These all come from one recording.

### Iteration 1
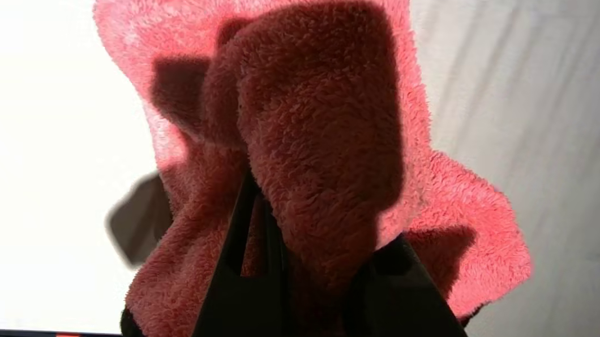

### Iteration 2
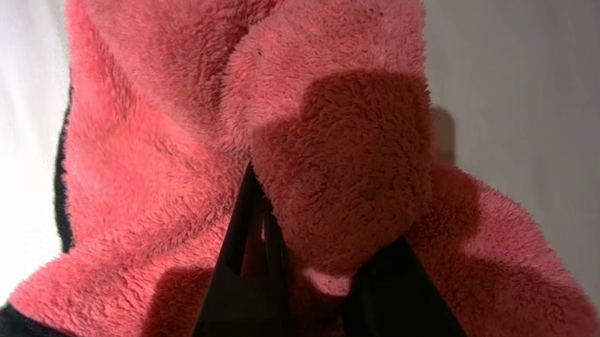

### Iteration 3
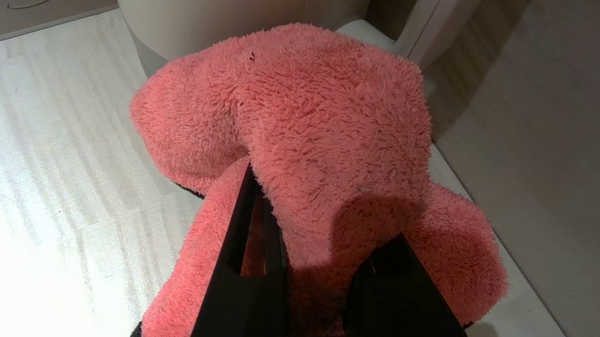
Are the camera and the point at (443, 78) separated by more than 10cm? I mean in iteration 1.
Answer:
yes
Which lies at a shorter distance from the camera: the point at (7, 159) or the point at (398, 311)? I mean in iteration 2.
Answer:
the point at (398, 311)
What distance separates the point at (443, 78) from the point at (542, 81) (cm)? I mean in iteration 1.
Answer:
5.7cm
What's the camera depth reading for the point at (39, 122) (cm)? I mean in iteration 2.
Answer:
14.8cm
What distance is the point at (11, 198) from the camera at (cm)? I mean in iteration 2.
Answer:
14.4cm
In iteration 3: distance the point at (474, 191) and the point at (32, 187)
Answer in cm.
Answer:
26.5cm
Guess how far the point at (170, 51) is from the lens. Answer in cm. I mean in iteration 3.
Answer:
18.6cm
